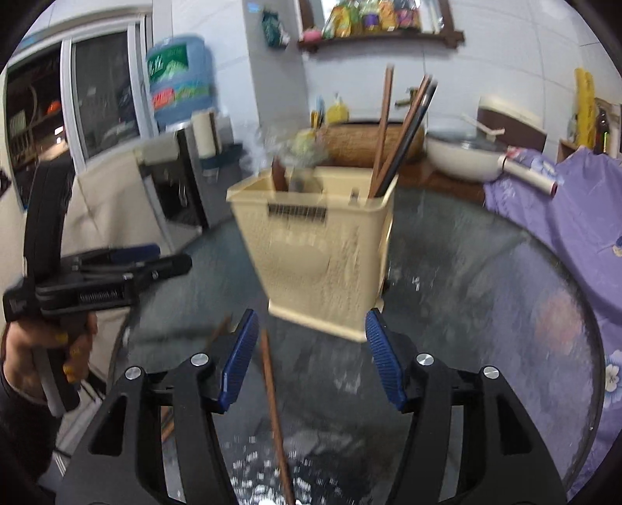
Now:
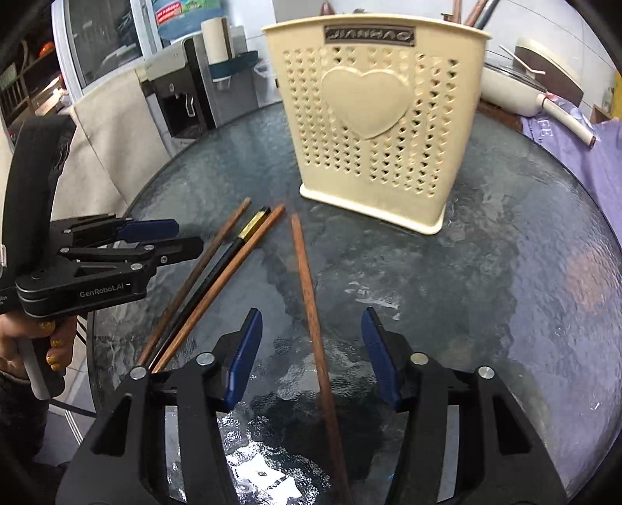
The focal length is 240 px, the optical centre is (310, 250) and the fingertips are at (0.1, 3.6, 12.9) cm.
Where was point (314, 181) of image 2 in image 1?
[278, 300]
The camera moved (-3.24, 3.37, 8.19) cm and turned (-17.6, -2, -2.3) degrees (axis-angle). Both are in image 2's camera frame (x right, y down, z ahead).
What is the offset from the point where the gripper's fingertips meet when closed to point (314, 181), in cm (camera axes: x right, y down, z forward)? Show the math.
Same point in image 1: (278, 300)
Lens distortion: too large to triangulate
Depth: about 20.6 cm
Right of the camera: about 0.4 cm
Down from the camera: about -6.1 cm
From the fingertips = (right, down, depth) - fingertips = (0.4, -6.1, 20.6) - (0.1, 3.6, 12.9) = (0.3, -9.7, 7.7) cm
Between the fingers? no
